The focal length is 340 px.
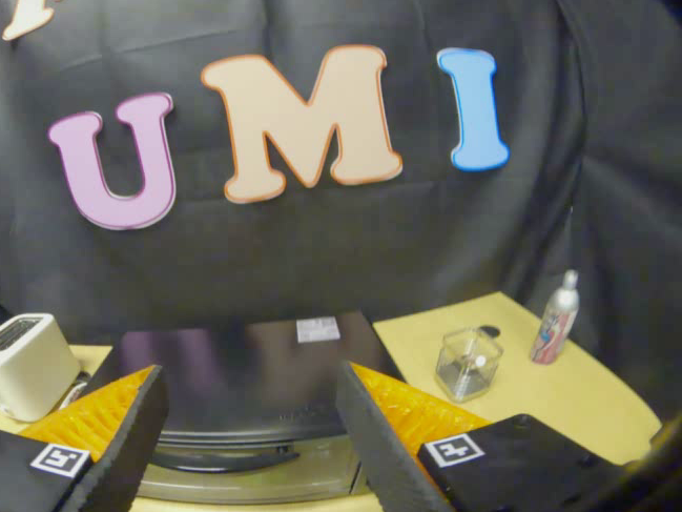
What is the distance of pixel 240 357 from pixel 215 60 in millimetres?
596

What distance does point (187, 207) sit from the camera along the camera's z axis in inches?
24.33

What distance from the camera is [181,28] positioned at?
1.592 feet

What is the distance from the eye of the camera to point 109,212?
1.946 feet

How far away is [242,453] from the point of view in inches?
8.90

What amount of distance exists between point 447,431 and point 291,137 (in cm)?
61.2

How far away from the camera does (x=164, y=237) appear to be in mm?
632

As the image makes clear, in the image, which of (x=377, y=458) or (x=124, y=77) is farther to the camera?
(x=124, y=77)

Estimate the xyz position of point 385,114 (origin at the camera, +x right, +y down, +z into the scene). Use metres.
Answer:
(0.101, -0.313, 0.625)

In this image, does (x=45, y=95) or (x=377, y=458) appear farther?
(x=45, y=95)

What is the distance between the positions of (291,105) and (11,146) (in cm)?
66.7

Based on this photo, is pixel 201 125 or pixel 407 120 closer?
pixel 201 125

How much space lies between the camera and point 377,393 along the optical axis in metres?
0.119

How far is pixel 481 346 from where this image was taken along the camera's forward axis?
495 mm

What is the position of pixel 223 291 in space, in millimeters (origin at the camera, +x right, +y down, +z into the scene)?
(-246, 90, 696)

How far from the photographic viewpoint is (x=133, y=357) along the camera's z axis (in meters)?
0.331

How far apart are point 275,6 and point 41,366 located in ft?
2.944

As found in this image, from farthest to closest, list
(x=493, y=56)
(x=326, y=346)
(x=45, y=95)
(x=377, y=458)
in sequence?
(x=493, y=56)
(x=45, y=95)
(x=326, y=346)
(x=377, y=458)

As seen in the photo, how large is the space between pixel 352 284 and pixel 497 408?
42.4cm

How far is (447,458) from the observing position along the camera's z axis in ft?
0.230

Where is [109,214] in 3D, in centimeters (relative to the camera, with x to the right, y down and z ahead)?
(-47.5, -9.6, 59.4)

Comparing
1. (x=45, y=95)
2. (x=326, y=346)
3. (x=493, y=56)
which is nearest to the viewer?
(x=326, y=346)

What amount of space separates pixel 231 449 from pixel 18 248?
0.785 m
